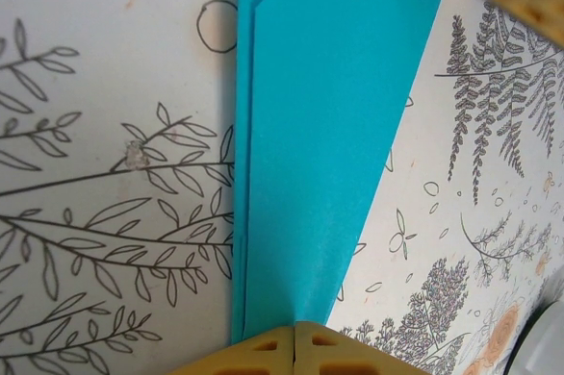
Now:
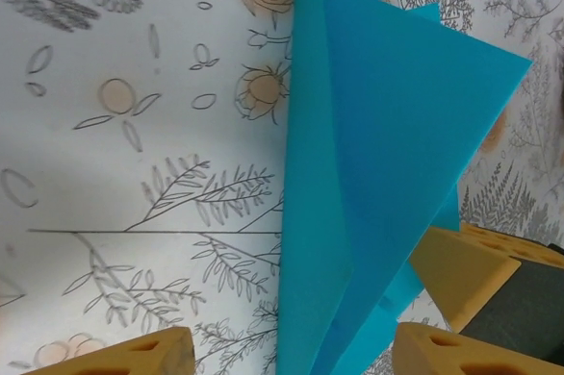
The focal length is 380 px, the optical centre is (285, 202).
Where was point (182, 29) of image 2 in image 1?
out of view
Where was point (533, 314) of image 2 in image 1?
out of view
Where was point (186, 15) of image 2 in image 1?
out of view
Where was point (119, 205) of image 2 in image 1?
out of view
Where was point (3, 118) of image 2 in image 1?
out of view
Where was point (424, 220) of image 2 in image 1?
moved
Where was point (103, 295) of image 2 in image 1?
out of view
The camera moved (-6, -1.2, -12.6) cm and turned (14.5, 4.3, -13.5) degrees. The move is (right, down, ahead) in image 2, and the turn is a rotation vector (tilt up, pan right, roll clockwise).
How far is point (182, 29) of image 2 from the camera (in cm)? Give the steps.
In image 1: out of view, so can't triangulate
Depth ~ 10.9 cm
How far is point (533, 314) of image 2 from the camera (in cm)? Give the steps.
In image 1: out of view, so can't triangulate
Depth ~ 13.6 cm
